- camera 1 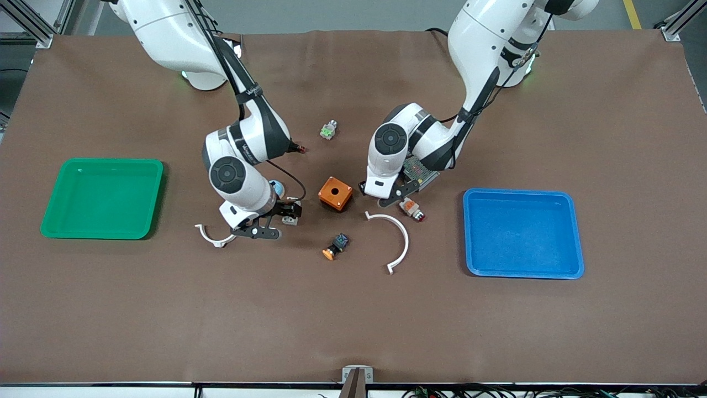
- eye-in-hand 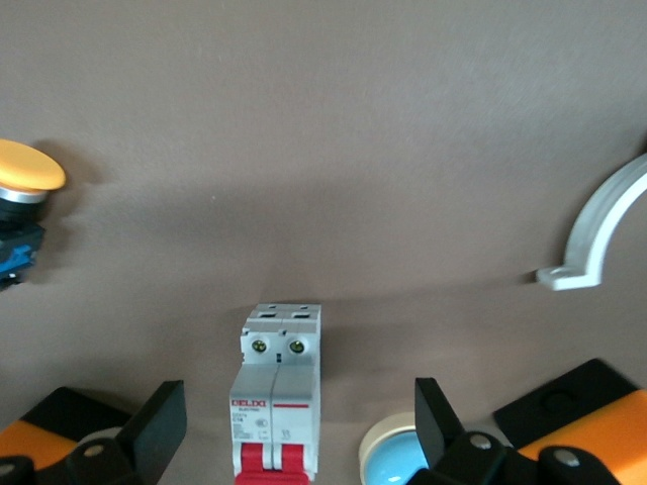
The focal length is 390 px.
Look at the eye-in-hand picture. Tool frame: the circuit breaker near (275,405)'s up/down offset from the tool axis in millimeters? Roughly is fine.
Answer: down: 8 mm
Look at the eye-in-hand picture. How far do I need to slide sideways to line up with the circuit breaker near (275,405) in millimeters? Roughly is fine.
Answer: left: 10 mm
